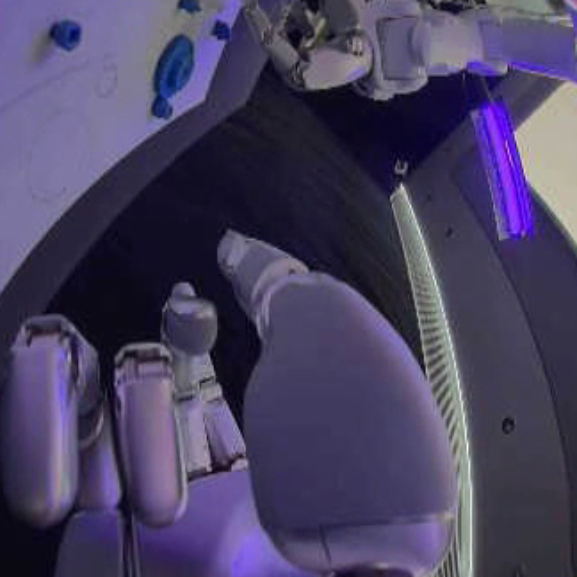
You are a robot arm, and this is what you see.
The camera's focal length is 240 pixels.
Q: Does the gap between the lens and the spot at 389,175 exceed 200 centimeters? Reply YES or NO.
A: YES
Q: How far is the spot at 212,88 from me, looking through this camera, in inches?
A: 14.9
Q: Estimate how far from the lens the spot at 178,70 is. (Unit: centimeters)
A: 20.1
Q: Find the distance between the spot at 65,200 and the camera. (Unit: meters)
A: 0.149
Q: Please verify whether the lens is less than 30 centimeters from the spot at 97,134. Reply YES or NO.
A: YES
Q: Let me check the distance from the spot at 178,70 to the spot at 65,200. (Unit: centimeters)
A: 15.4
